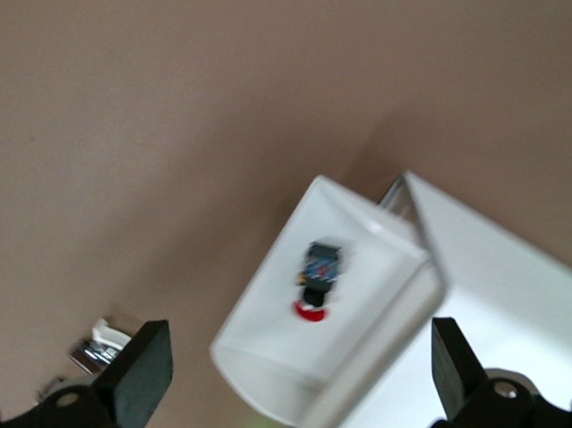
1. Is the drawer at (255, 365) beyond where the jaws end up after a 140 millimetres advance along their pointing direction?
yes
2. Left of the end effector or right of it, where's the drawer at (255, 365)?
left
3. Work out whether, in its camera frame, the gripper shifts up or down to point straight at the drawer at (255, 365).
down
